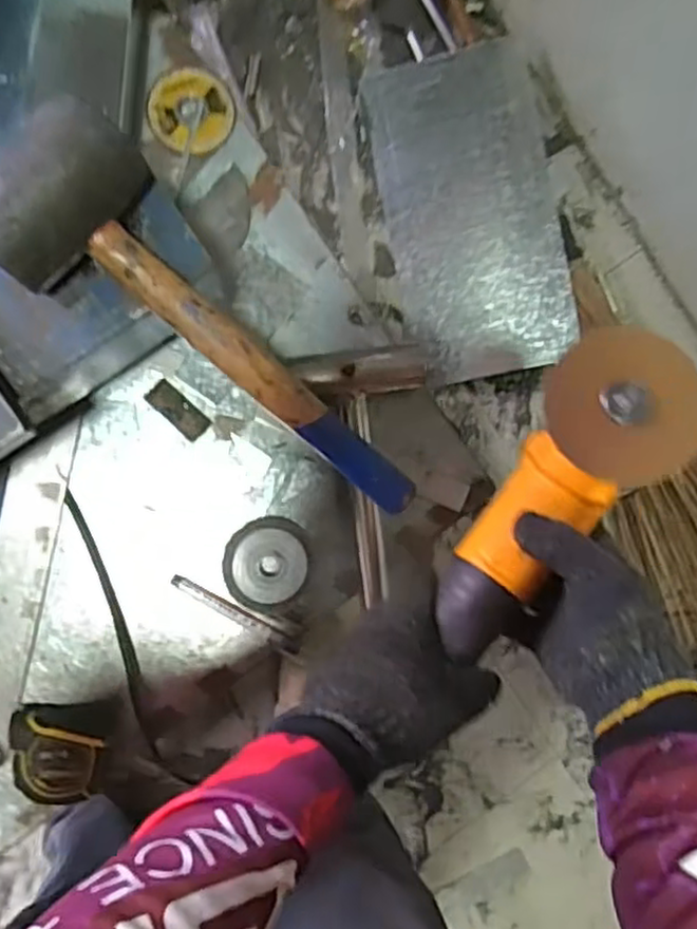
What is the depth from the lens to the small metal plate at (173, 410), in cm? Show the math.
Opposite edges: (152, 387), (203, 433)
True span parallel to the image plane ≈ 5.7 cm
Span in the image = √((203 − 152)² + (433 − 387)²) = 69 px
Focal length ≈ 740 px
Depth = focal length × true span / span in the image = 740 × 5.7 / 69 = 61.1 cm
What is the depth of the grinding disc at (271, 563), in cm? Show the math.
Opposite edges: (266, 517), (266, 611)
True span parallel to the image plane ≈ 7.8 cm
Span in the image = 611 − 517 = 94 px
Depth = focal length × true span / span in the image = 740 × 7.8 / 94 = 61.4 cm
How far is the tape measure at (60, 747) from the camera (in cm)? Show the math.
Opposite edges: (8, 745), (106, 745)
True span parallel to the image plane ≈ 7.6 cm
Span in the image = 106 − 8 = 98 px
Depth = focal length × true span / span in the image = 740 × 7.6 / 98 = 57.4 cm
